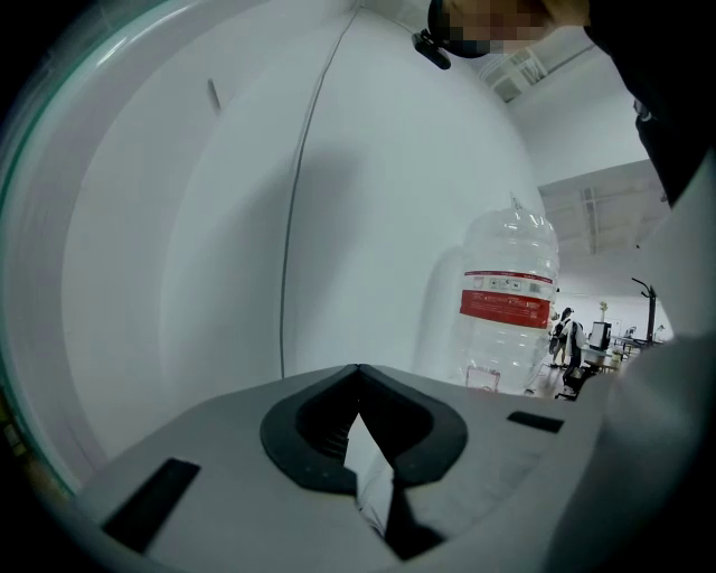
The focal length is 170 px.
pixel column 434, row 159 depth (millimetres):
449
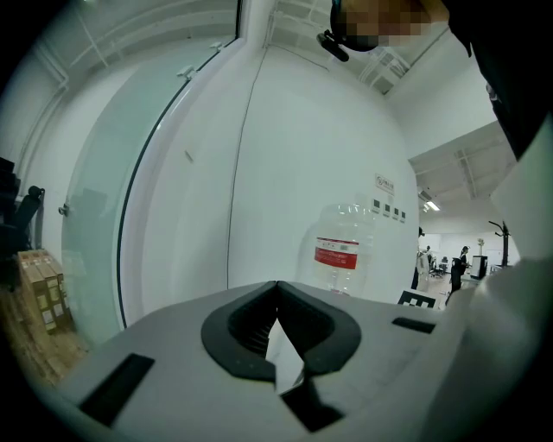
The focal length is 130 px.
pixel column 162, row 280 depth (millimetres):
427
